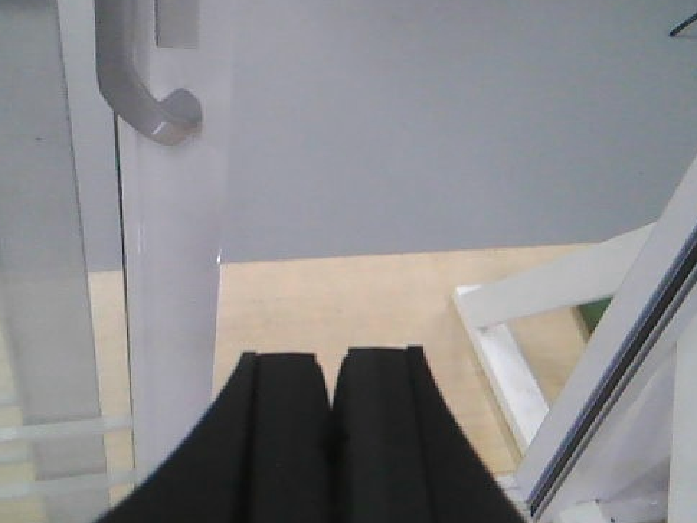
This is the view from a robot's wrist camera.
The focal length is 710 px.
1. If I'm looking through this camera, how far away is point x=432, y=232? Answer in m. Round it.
1.66
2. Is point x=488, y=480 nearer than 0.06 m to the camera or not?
no
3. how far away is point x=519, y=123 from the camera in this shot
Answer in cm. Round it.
207
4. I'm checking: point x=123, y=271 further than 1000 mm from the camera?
no
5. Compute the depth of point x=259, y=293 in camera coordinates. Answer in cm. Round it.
142
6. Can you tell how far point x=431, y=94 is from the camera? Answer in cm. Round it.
210
